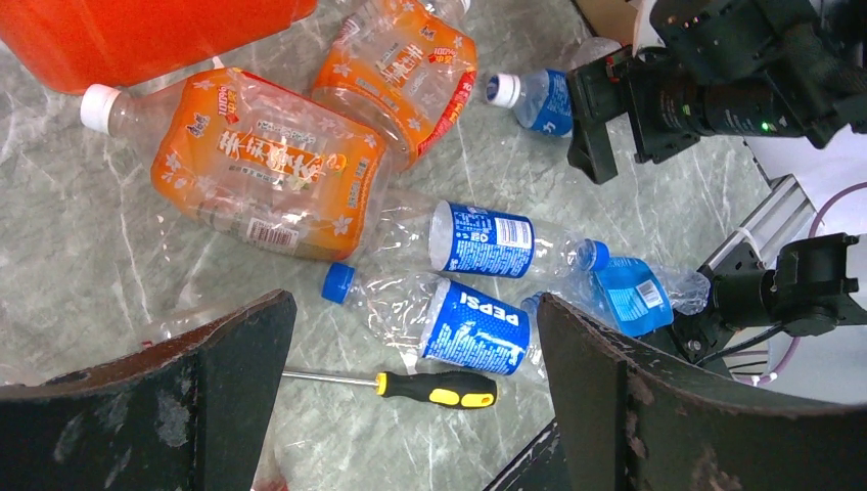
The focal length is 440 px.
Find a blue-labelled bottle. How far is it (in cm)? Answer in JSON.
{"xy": [428, 316], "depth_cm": 35.3}
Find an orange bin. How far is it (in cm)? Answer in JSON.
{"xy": [112, 43], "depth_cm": 28.6}
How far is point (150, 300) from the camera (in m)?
0.307
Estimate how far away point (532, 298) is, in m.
0.417
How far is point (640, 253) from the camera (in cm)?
50.5
